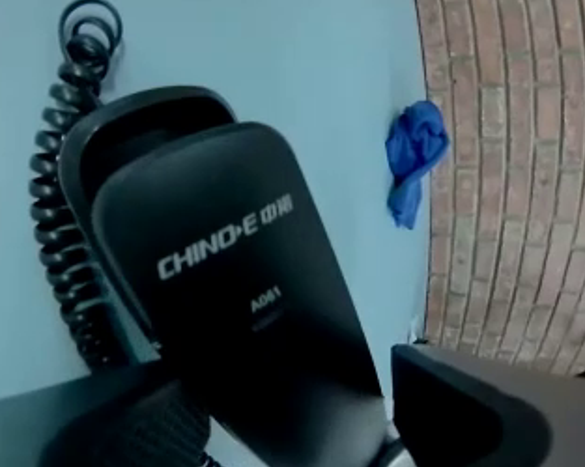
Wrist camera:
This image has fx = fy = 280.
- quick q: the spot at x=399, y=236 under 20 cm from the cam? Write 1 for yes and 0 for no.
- 0
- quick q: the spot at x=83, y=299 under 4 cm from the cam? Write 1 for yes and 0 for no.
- 0
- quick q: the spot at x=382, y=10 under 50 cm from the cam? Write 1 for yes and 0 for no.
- 1
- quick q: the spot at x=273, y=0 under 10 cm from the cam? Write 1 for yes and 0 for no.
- 0
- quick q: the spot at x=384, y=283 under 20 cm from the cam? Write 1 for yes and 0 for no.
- 0
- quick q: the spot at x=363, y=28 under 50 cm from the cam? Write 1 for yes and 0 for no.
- 1
